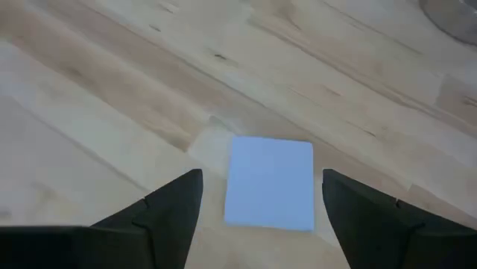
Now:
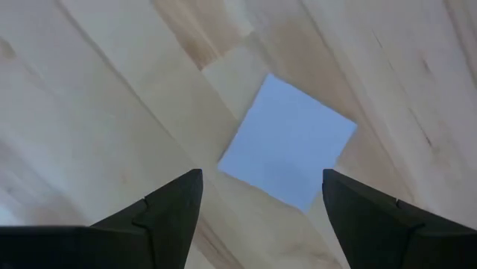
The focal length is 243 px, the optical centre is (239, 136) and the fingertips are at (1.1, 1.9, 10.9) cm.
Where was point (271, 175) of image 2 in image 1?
[270, 209]
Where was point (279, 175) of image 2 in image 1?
[277, 207]
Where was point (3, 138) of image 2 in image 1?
out of view
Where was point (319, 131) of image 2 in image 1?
[288, 159]
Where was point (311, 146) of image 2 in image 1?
[288, 172]
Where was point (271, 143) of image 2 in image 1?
[257, 183]
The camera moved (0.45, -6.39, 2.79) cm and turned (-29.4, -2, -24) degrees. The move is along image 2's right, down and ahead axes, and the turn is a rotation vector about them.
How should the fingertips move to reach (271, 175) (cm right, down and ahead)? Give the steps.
In image 1: (270, 209)
Lens distortion: small
Without the rotation = (270, 209) rotated by (29.4, 2, 24) degrees = (272, 93)
Disparity in y = 93 − 175 = -82 px
Pixels from centre = 93 − 136 = -43 px
Depth = (focal length × move down − pixels from centre × move ahead) ÷ disparity = (243 × (-6.39) − (-43) × 2.79) ÷ (-82) = (-1552.77 − (-119.97)) ÷ (-82) = -1432.8 ÷ (-82) = 17.5 cm
Right of the camera = (x − centre x) × depth ÷ focal length = (271 − 239) × 17.5 ÷ 243 = 2.3 cm
Down from the camera = (y − centre y) × depth ÷ focal length = (175 − 136) × 17.5 ÷ 243 = 2.8 cm
Offset = (right, down, depth) − fingertips = (2.3, 2.8, 17.5) − (1.1, 1.9, 10.9) = (1.2, 0.9, 6.6) cm
Would the fingertips close on that exact spot? no
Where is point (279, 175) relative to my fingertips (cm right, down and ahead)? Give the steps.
In image 1: (277, 207)
Lens distortion: small
Without the rotation = (277, 207) rotated by (29.4, 2, 24) degrees = (279, 94)
Disparity in y = 94 − 175 = -81 px
Pixels from centre = 94 − 136 = -42 px
Depth = (focal length × move down − pixels from centre × move ahead) ÷ disparity = (243 × (-6.39) − (-42) × 2.79) ÷ (-81) = (-1552.77 − (-117.18)) ÷ (-81) = -1435.59 ÷ (-81) = 17.7 cm
Right of the camera = (x − centre x) × depth ÷ focal length = (279 − 239) × 17.7 ÷ 243 = 2.9 cm
Down from the camera = (y − centre y) × depth ÷ focal length = (175 − 136) × 17.7 ÷ 243 = 2.8 cm
Offset = (right, down, depth) − fingertips = (2.9, 2.8, 17.7) − (1.1, 1.9, 10.9) = (1.8, 0.9, 6.8) cm
Would the fingertips close on that exact spot? no
